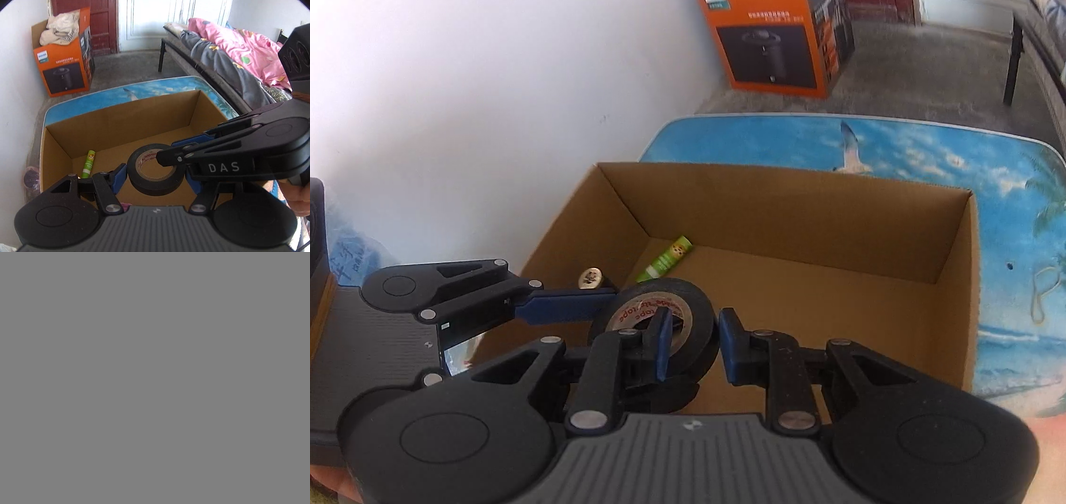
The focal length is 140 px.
Input: Which of the orange carton seen at (63, 67) and the small green tube seen at (89, 163) is at the front, depth-wise? Reply in plain English.
Output: I'd say the small green tube.
Input: Which of the two, the open cardboard box seen at (124, 123) or the bed seen at (228, 55), is further from the camera? Reply in plain English.
Output: Farther: the bed
Input: Quick one: depth of the surface at (158, 201)? Reply in plain English.
Output: Looks like 25.0 cm.
Input: the camera and the surface at (38, 158) less than 60 cm apart? Yes or no?
Output: no
